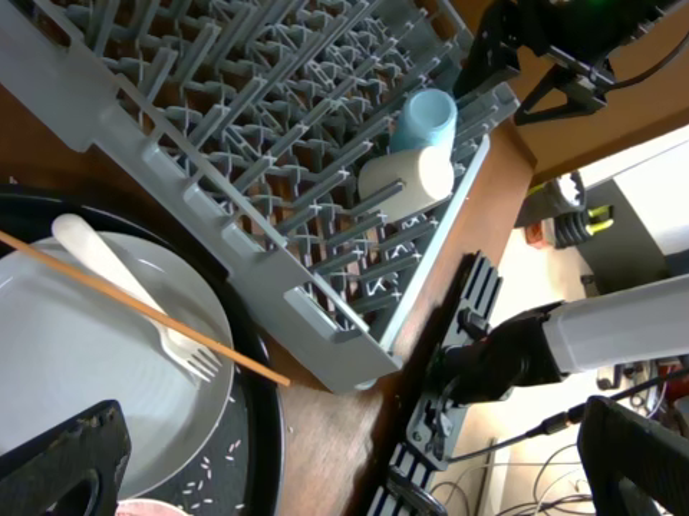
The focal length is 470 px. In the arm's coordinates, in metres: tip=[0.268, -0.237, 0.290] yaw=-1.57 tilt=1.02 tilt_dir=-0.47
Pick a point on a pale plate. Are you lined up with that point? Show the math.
Pale plate: at (45, 350)
Where the gripper would land, going straight down: (90, 443)
Gap right in the image ~ -0.041 m
Gap up in the image ~ 0.058 m
Image right, in the arm's axes = (cos(yaw), sin(yaw)) = (cos(-1.57), sin(-1.57)) = (0.001, -1.000)
Image up, in the arm's axes = (-sin(yaw), cos(yaw)) = (1.000, 0.001)
Move = gap right * image right + gap up * image up = -0.041 * (0.001, -1.000) + 0.058 * (1.000, 0.001) = (0.058, 0.041) m
Target = tip + move = (0.268, -0.237) + (0.058, 0.041) = (0.326, -0.196) m
Length of the move = sqrt(0.058**2 + 0.041**2) = 0.071 m
Lined up (within 0.02 m)? 0.071 >= 0.02, so no
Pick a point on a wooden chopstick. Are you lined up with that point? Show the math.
Wooden chopstick: at (92, 281)
Where the gripper would land, going straight down: (90, 443)
Gap right in the image ~ -0.026 m
Gap up in the image ~ 0.103 m
Image right, in the arm's axes = (cos(yaw), sin(yaw)) = (cos(-1.57), sin(-1.57)) = (0.001, -1.000)
Image up, in the arm's axes = (-sin(yaw), cos(yaw)) = (1.000, 0.001)
Move = gap right * image right + gap up * image up = -0.026 * (0.001, -1.000) + 0.103 * (1.000, 0.001) = (0.103, 0.026) m
Target = tip + move = (0.268, -0.237) + (0.103, 0.026) = (0.371, -0.211) m
Length of the move = sqrt(0.103**2 + 0.026**2) = 0.106 m
Lined up (within 0.02 m)? 0.106 >= 0.02, so no
